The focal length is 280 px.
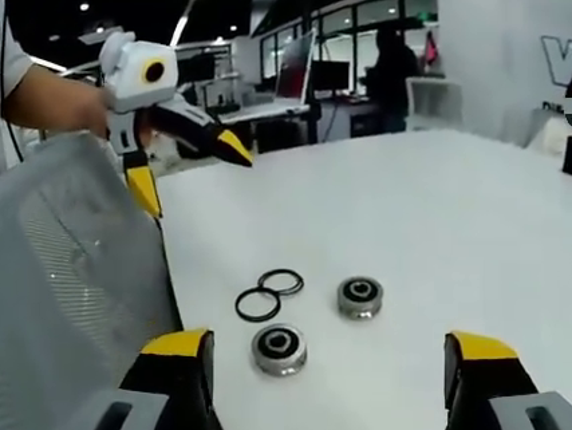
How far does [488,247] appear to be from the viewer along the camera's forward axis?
0.985 feet

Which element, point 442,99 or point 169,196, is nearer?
point 169,196

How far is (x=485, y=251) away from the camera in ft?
0.968

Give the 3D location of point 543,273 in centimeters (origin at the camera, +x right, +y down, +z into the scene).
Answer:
(30.2, 8.1, 23.2)

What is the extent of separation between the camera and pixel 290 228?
0.392 m

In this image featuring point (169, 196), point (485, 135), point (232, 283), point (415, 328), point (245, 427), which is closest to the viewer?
point (245, 427)

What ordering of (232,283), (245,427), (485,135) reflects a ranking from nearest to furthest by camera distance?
(245,427) → (232,283) → (485,135)

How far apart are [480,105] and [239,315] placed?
2653mm

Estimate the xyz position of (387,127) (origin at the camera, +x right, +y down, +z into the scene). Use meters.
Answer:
(0.845, -0.732, 2.196)

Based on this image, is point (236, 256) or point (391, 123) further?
point (391, 123)

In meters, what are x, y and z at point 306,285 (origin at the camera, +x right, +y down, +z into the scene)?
(0.019, 0.072, 0.282)

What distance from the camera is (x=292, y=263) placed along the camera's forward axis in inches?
12.61

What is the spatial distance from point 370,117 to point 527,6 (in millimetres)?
1809

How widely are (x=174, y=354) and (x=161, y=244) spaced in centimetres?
32.6

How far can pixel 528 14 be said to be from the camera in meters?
1.218

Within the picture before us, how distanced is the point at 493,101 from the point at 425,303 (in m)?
2.525

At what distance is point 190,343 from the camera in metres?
0.093

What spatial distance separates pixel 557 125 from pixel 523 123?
1231mm

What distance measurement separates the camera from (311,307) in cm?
25.5

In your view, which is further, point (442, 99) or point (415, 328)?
point (442, 99)

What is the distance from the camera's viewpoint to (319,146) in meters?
0.812

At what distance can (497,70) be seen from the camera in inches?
66.59

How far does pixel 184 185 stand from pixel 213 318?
394 millimetres
